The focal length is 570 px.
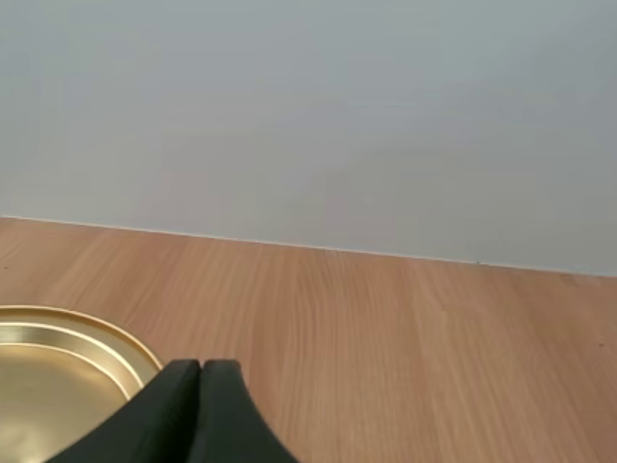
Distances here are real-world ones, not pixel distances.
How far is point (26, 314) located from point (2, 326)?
0.040ft

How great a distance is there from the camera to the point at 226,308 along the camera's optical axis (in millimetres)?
407

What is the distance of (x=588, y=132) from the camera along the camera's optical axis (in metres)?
0.444

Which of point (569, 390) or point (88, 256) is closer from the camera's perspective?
point (569, 390)

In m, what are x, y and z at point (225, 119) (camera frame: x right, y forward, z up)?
(-0.067, 0.452, 0.090)

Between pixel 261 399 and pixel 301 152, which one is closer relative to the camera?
pixel 261 399

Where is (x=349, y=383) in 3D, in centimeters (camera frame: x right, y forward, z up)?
(2.4, 34.8, -9.3)

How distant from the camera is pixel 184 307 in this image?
1.325 feet

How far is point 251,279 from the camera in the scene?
0.446 m

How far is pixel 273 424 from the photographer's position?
311mm

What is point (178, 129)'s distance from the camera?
45.8 centimetres

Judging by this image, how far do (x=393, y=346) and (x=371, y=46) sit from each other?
21.7cm

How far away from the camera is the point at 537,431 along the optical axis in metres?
0.326

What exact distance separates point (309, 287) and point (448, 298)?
107 mm

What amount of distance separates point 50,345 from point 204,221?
0.812 feet

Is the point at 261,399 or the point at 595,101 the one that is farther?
the point at 595,101

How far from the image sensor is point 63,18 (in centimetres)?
42.1
